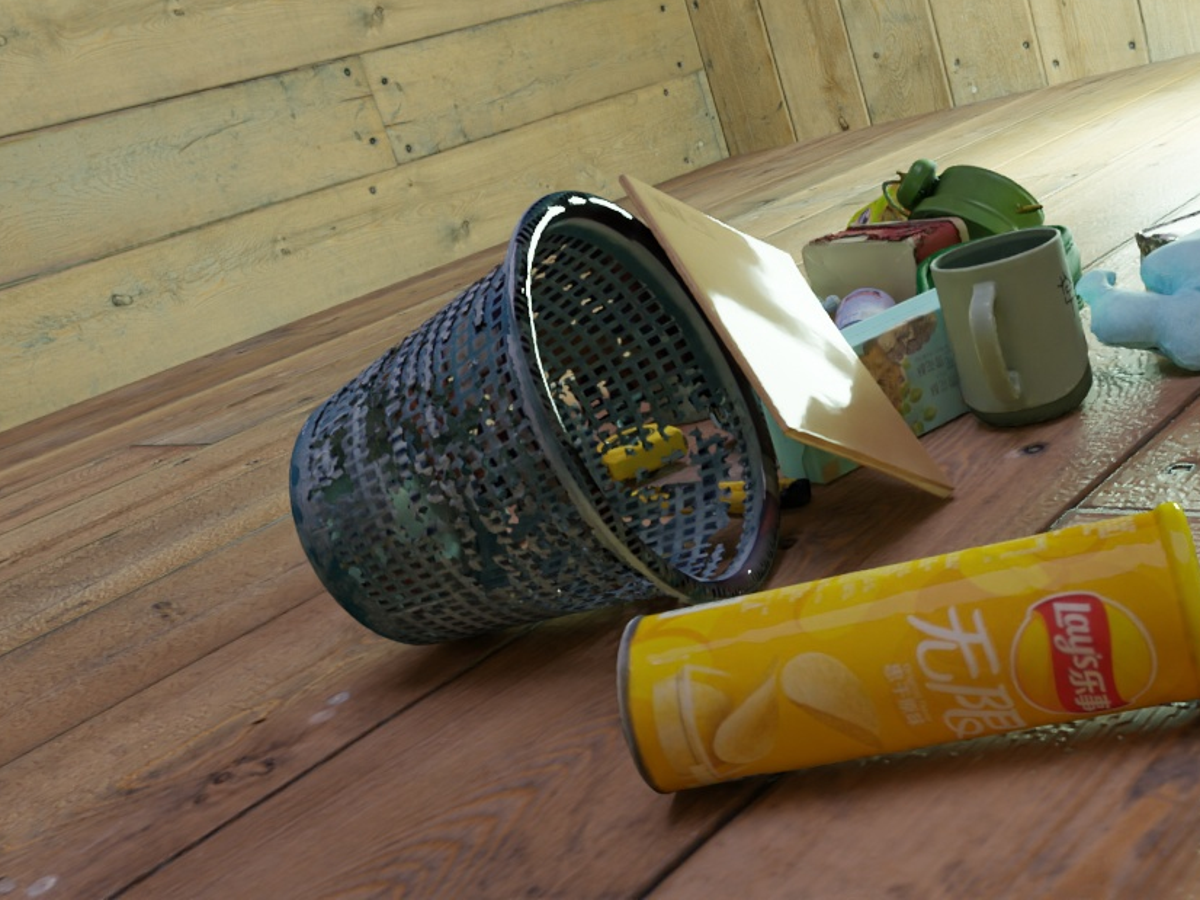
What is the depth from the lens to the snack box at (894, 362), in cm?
86.3
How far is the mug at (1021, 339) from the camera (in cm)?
81.4
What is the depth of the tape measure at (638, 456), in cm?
94.5
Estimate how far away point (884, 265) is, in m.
1.12
